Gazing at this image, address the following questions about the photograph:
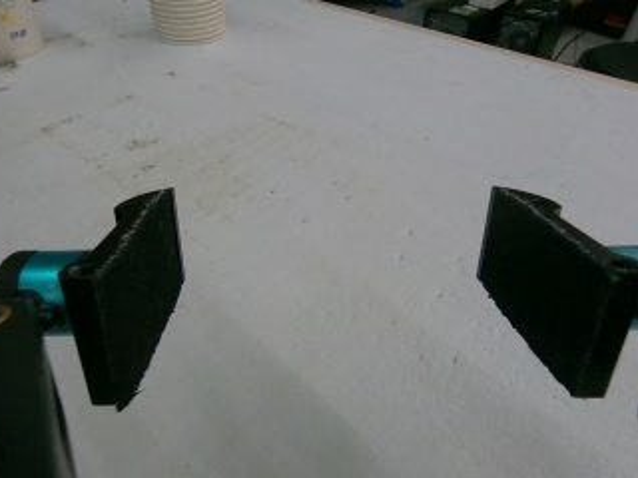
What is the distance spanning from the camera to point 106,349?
7.2 centimetres

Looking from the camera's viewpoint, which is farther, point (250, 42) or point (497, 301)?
point (250, 42)

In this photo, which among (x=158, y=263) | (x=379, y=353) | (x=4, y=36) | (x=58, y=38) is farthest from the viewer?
(x=58, y=38)

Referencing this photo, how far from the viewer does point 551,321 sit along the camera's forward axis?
0.292ft

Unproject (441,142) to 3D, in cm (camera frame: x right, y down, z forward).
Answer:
(8.3, -6.6, 29.9)

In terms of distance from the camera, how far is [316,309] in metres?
0.192

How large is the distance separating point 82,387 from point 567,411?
182 mm

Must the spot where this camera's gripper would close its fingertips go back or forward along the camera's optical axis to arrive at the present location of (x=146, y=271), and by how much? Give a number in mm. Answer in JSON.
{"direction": "back", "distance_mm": 24}

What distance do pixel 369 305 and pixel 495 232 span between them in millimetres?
92

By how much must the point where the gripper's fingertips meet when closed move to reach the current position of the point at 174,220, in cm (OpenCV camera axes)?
(-4.2, -1.1, 0.2)

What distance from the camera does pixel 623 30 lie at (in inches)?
90.09

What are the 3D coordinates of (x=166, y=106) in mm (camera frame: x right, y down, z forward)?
(-117, -102, 327)

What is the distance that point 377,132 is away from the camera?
0.305m

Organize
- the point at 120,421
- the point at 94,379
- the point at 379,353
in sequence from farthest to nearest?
the point at 379,353 → the point at 120,421 → the point at 94,379

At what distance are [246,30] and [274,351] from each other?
1.275 feet

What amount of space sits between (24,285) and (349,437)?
0.385ft

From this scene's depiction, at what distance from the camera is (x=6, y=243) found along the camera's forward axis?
0.704 feet

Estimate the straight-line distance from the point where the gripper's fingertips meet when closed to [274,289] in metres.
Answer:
0.092

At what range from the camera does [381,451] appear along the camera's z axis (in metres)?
0.150

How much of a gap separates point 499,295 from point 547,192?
18.1 cm

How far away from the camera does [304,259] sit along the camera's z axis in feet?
0.702

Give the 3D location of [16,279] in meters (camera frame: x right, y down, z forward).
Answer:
(-0.057, 0.008, 0.078)

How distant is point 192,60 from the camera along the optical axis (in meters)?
0.392

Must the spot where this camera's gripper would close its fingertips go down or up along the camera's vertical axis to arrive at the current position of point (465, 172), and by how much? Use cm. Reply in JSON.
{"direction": "up", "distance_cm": 4.8}

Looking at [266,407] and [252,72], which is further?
[252,72]

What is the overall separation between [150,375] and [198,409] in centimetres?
2.5

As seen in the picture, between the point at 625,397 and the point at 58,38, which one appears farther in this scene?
the point at 58,38
